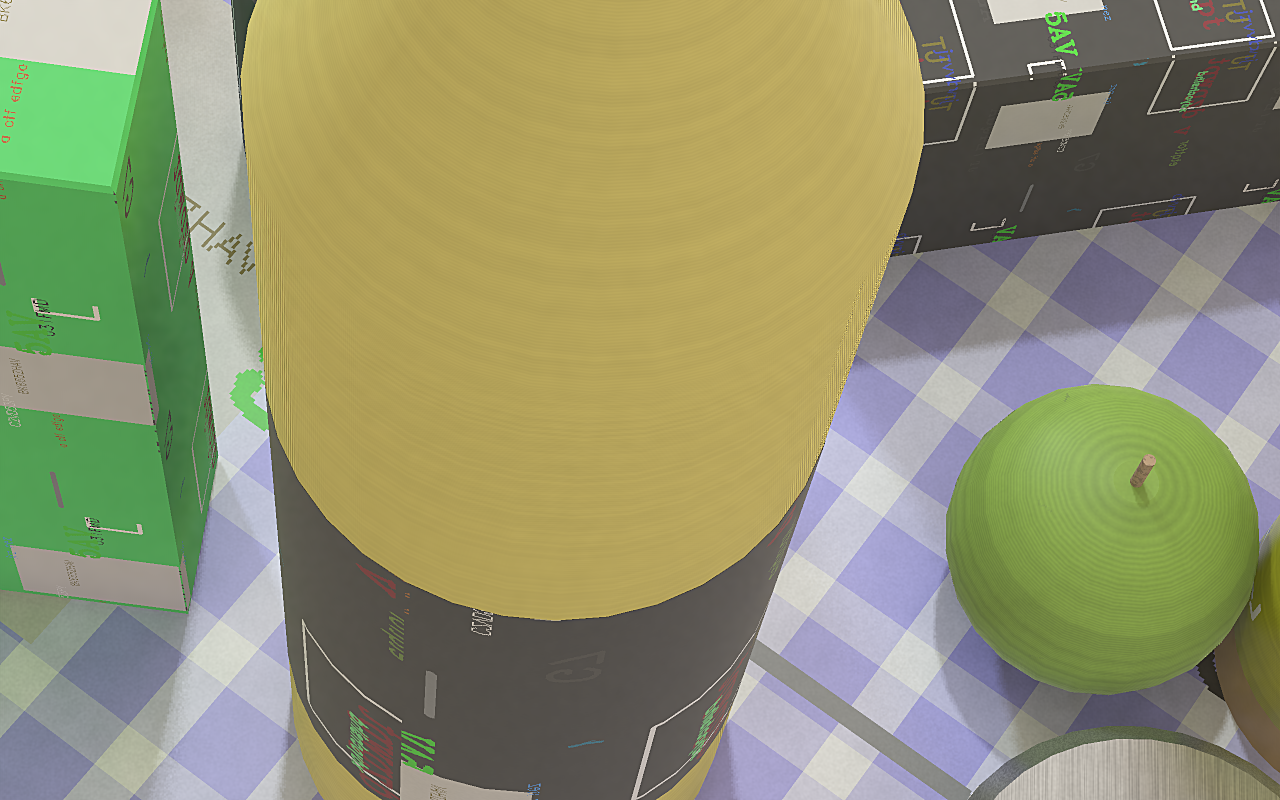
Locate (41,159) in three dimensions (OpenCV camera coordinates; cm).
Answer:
(-8.9, -3.6, 41.0)

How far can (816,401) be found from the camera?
0.38 metres

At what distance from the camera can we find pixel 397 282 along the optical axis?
13.13 inches

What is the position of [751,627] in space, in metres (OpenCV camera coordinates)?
(0.019, 0.038, 0.466)

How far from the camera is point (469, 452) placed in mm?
357

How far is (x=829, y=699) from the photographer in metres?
0.57

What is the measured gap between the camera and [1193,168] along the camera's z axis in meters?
0.61

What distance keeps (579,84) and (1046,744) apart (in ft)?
0.86

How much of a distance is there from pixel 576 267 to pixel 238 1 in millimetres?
235

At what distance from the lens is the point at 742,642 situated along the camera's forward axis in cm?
46.7

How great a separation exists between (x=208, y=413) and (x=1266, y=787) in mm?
220

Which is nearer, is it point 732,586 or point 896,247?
point 732,586

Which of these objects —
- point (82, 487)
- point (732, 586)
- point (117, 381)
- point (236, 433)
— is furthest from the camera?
point (236, 433)

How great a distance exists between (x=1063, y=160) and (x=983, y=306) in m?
0.04

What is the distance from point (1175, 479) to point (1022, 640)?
43 mm

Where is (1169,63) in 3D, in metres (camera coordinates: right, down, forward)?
(0.107, -0.068, 0.560)

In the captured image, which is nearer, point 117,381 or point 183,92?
point 117,381

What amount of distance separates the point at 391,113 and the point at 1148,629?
0.26 meters

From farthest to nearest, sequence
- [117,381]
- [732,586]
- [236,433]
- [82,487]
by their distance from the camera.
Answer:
[236,433] > [82,487] > [117,381] > [732,586]

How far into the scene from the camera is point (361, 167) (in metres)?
0.33

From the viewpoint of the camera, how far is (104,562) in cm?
54.4

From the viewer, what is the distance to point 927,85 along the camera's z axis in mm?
551

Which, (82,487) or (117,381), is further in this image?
(82,487)
